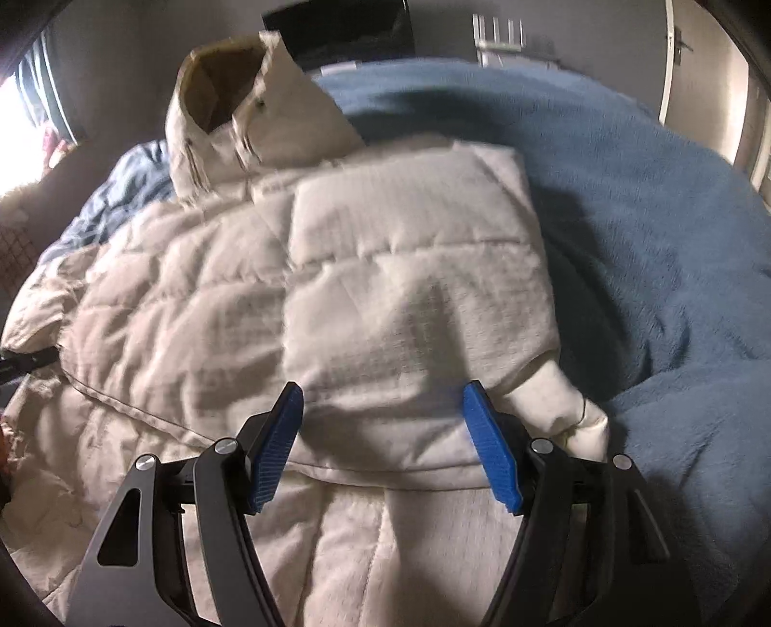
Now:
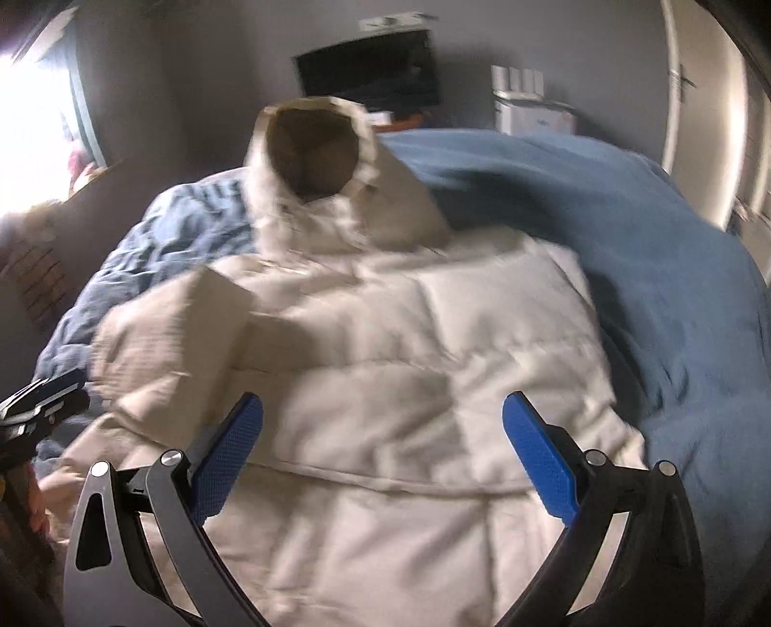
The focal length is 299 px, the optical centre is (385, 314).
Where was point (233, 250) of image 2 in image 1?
[163, 197]
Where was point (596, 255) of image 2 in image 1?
[555, 171]
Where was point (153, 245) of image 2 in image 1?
[104, 207]
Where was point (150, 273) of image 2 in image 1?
[96, 234]
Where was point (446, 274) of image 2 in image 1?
[326, 179]
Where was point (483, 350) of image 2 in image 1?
[338, 258]
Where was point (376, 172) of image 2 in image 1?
[266, 86]
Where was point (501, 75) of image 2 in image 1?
[479, 24]
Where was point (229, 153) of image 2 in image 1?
hidden
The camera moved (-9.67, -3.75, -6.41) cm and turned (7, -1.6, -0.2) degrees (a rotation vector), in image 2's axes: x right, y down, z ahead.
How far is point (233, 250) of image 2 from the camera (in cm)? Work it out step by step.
Match in image 1: (163, 197)
Lens distortion: too large to triangulate
Estimated depth ≈ 46.4 cm
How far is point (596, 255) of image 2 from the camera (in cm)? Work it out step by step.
Match in image 1: (555, 171)
Lens distortion: too large to triangulate
Estimated depth ≈ 30.9 cm
